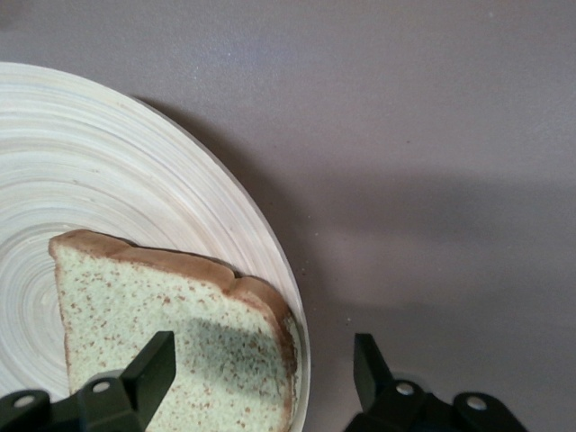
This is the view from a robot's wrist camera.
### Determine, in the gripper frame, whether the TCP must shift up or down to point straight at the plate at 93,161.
up

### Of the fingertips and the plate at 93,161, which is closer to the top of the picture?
the plate at 93,161

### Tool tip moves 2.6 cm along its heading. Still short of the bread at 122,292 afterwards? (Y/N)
N

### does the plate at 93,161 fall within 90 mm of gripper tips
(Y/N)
N

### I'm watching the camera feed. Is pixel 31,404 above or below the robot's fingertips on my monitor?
below

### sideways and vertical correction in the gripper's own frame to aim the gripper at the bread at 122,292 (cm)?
7.3 cm left, then 2.1 cm up

